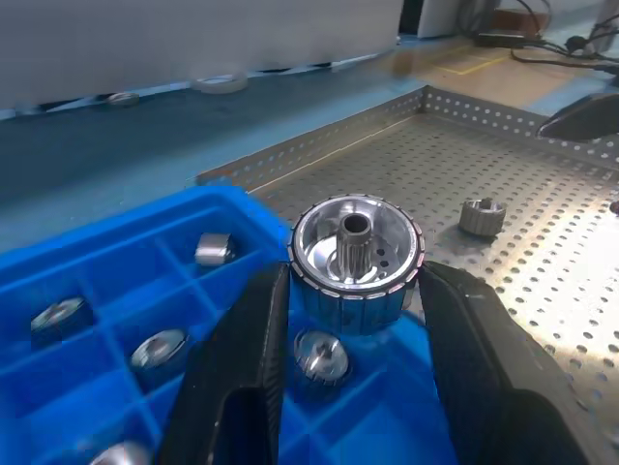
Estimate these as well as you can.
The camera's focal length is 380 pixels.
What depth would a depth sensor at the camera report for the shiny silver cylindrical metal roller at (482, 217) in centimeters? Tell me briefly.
About 32.2 centimetres.
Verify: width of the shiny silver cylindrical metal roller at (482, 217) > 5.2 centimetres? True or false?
false
